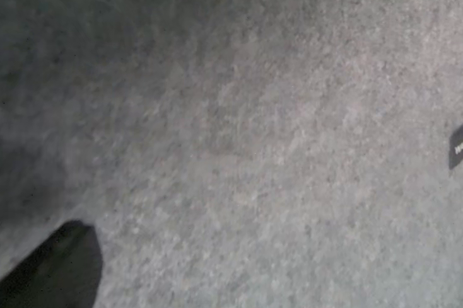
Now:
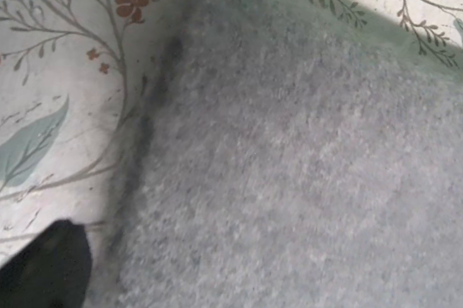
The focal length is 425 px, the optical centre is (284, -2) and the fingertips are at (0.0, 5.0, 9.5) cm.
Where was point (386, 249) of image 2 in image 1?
[326, 154]
